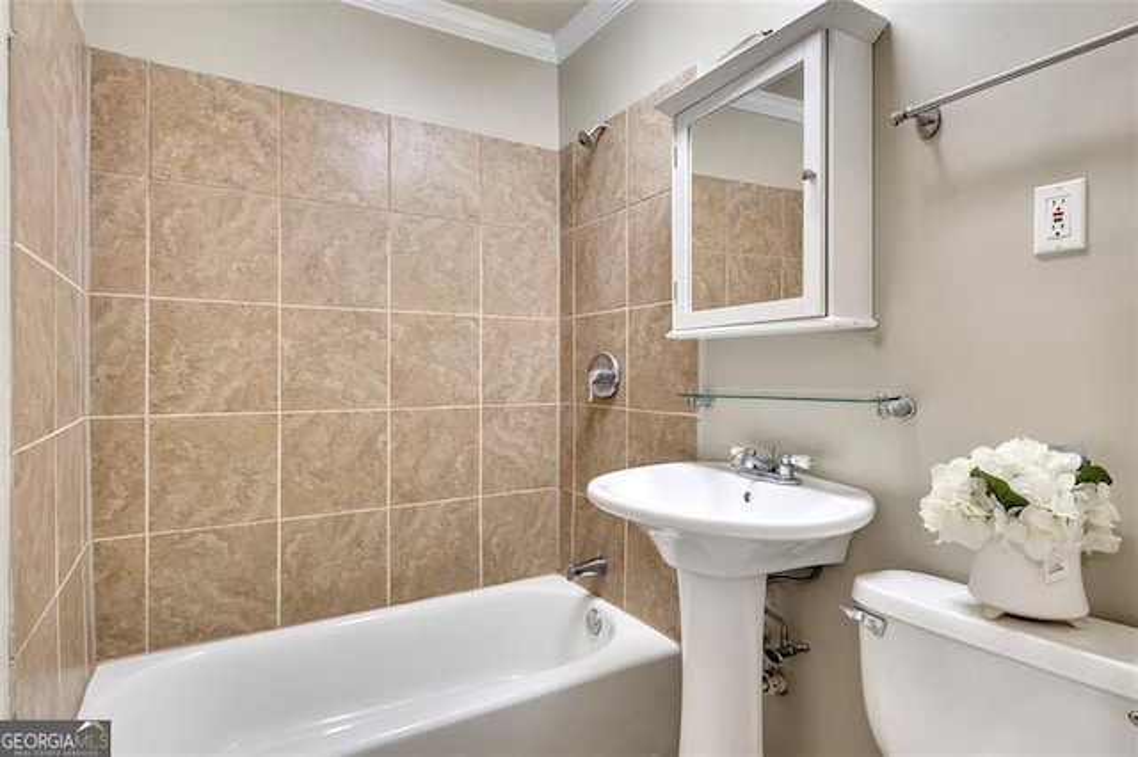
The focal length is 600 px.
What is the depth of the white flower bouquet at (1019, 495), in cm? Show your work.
Opposite edges: (919, 502), (1120, 546)
Actual size: about 28.6 cm
Size in the image = sqrt((1120 - 919)^2 + (546 - 502)^2) = 206 px
Depth = focal length * actual size / size in the image = 600 * 28.6 / 206 = 83.3 cm
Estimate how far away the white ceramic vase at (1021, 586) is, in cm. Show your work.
Opposite edges: (968, 576), (1086, 594)
Actual size: about 16.9 cm
Size in the image = sqrt((1086 - 968)^2 + (594 - 576)^2) = 119 px
Depth = focal length * actual size / size in the image = 600 * 16.9 / 119 = 85.2 cm
